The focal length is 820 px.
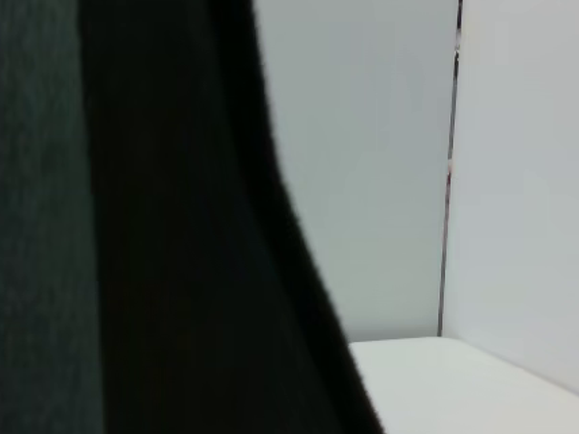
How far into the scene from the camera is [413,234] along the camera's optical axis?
0.799 meters

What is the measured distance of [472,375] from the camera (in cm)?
71.1

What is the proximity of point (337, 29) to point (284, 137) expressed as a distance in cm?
10.5

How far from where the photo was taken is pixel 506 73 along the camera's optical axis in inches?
28.19

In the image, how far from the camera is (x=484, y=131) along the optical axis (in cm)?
74.7

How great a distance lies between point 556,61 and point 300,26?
216 millimetres

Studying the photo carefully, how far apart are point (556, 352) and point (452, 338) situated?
147 millimetres

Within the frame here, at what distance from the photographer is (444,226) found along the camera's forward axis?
31.78 inches

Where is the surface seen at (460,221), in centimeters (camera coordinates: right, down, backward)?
(16.4, 0.4, -78.9)

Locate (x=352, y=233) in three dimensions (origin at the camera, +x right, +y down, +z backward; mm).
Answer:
(60, 16, -781)

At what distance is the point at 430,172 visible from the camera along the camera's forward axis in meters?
0.791

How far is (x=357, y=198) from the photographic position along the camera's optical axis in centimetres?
77.5

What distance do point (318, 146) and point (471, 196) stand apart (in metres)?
0.151

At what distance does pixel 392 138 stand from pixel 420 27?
0.101 m

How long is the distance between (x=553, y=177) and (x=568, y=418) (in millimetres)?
190

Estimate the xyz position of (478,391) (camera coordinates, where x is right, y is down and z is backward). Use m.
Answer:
(0.153, 0.142, -0.664)

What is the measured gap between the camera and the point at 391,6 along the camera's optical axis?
0.748 m

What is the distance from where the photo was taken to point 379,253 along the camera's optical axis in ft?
2.603
